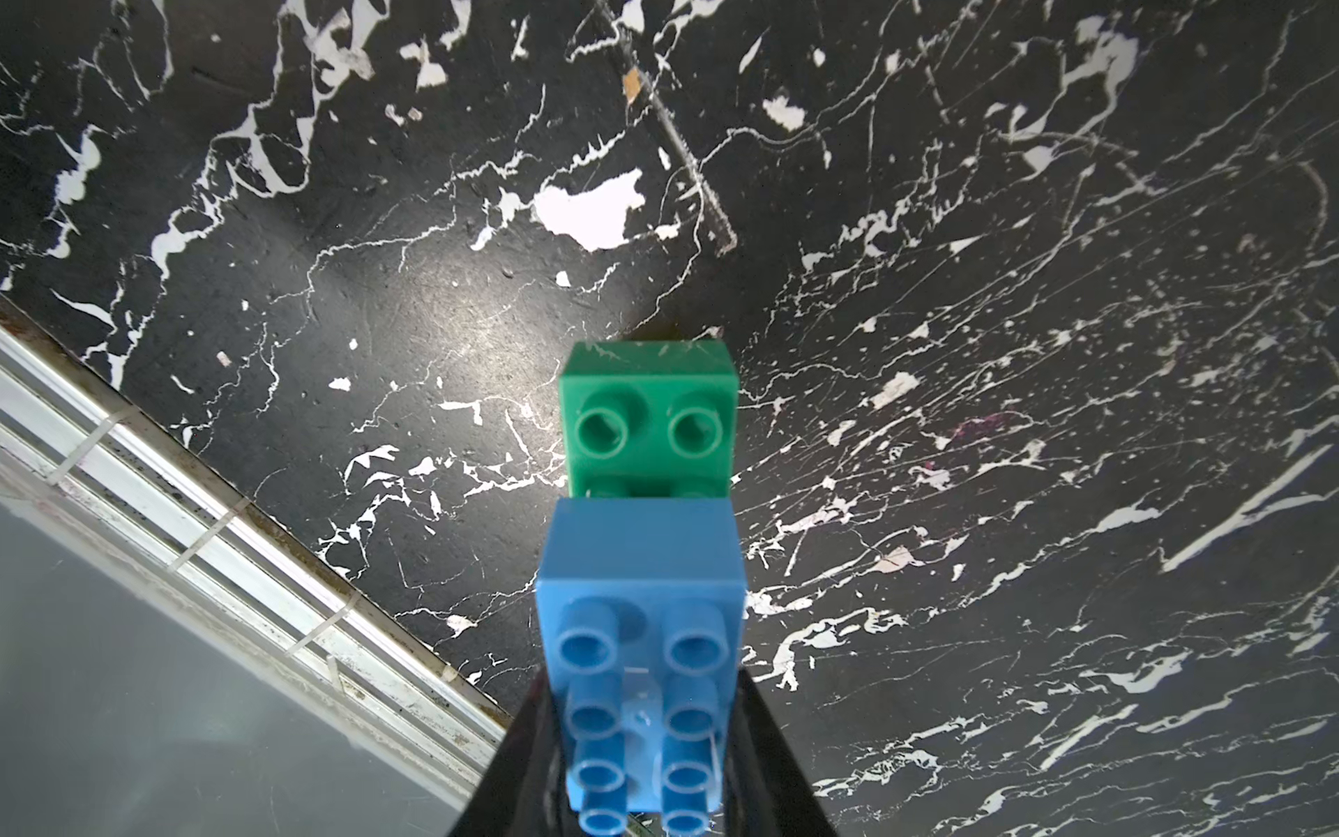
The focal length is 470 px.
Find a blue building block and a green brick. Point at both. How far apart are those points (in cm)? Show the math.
Blue building block: at (639, 585), depth ≈ 7.0 cm
Green brick: at (648, 399), depth ≈ 8.5 cm
Offset across the image ≈ 2.7 cm
Depth offset = 8.5 - 7.0 = 1.5 cm
Total distance = √(offset across the image² + depth offset²) = √(2.7² + 1.5²) = 3.1 cm
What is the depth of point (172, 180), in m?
0.171
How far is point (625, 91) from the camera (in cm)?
15.8
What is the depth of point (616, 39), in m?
0.152
